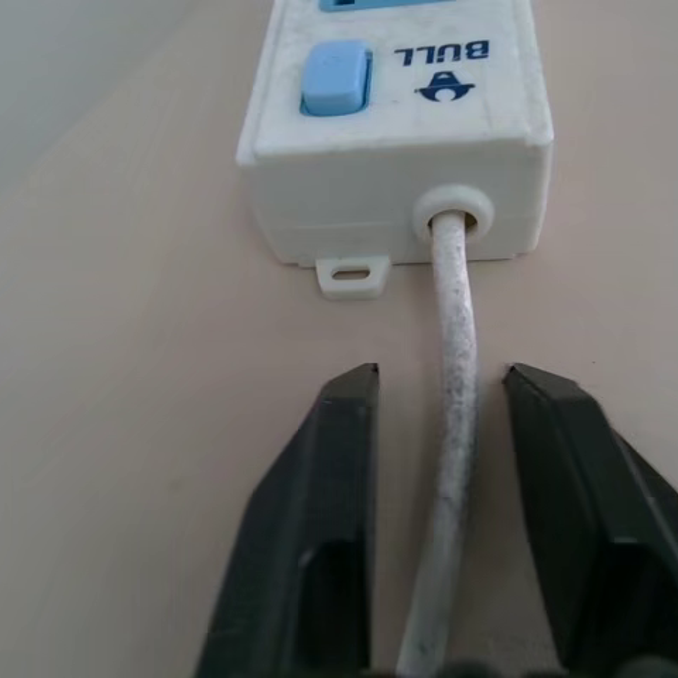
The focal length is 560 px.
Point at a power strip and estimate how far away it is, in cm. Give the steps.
Location: (399, 112)
Edges: (238, 149), (551, 149)
Span in the image = 551 - 238 = 313 px
Real span ≈ 5.7 cm
Distance = focal length · real span / span in the image = 560 · 5.7 / 313 = 10.2 cm
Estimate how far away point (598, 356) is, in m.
0.110
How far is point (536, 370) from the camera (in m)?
0.104
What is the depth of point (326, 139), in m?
0.099
